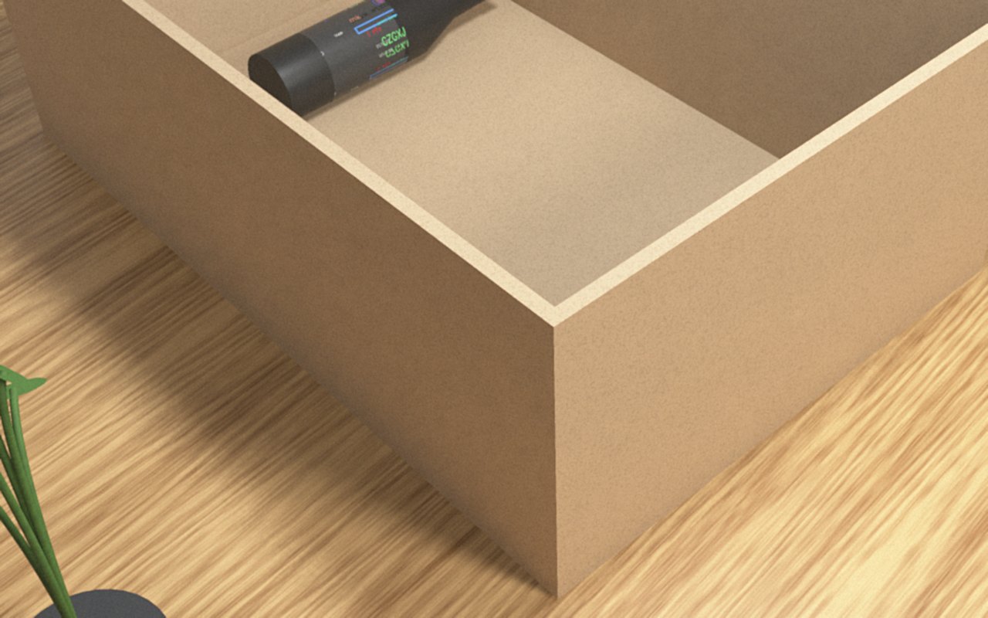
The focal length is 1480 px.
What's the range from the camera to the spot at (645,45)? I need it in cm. 117.2
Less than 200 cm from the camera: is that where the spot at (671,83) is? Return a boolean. True
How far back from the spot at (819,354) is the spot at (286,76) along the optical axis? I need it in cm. 21.5
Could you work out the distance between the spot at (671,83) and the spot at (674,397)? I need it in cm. 42.7
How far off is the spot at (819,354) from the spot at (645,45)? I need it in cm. 36.0
